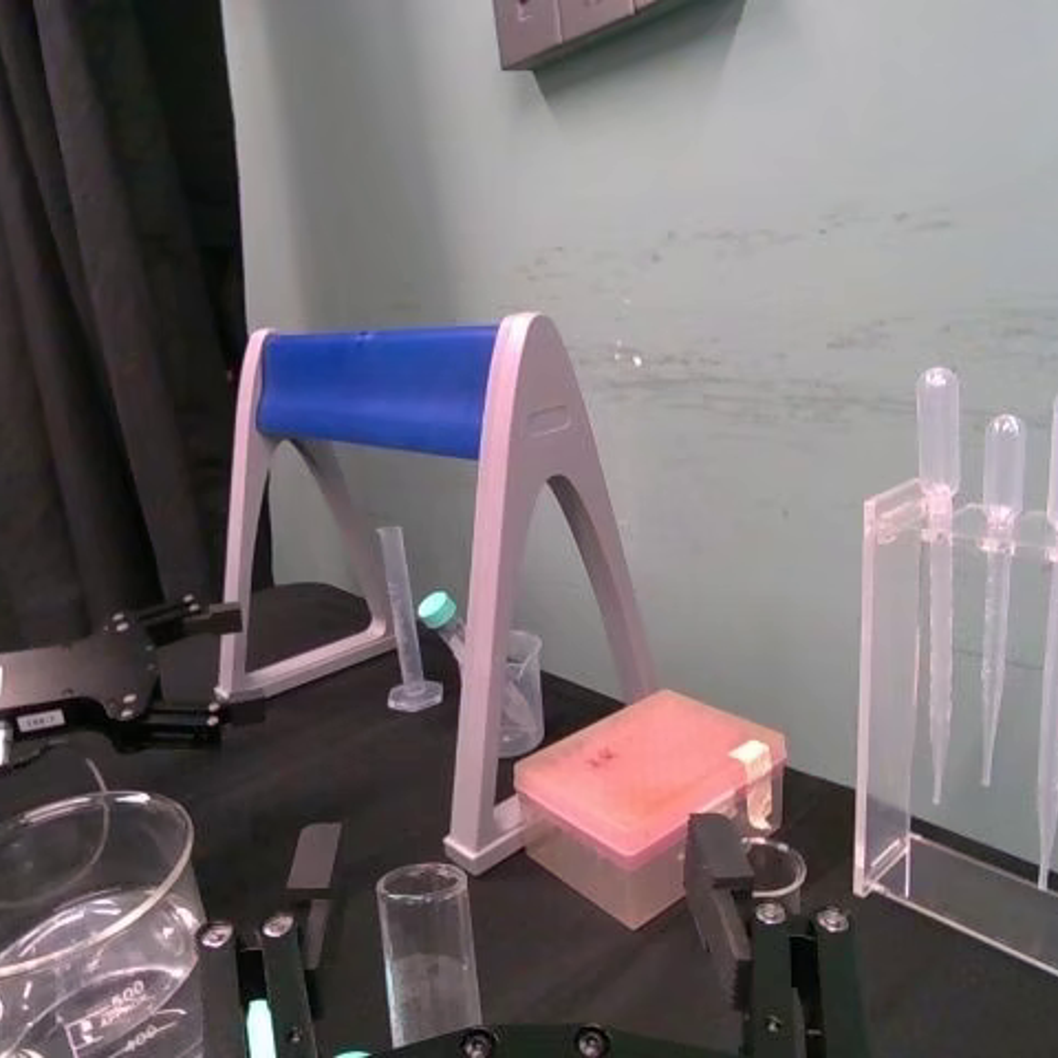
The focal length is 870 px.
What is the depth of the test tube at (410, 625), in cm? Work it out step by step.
Real size ≈ 11.1 cm
Edges: (406, 561), (416, 711)
Size in pixels = √((416 − 406)² + (711 − 561)²) = 150 px
Distance from the camera = focal length × real size / size in pixels = 870 × 11.1 / 150 = 64.4 cm
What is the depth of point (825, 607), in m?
0.765
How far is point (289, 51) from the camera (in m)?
1.182
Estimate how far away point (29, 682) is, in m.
0.440
